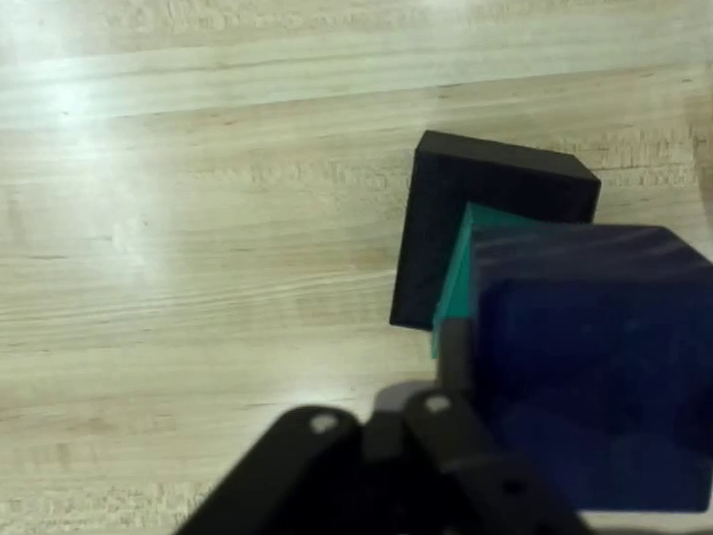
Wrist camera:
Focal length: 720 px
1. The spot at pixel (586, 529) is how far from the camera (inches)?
3.3 in
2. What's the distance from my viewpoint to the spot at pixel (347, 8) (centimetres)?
30.9 cm
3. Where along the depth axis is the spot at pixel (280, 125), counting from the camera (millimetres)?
328 mm
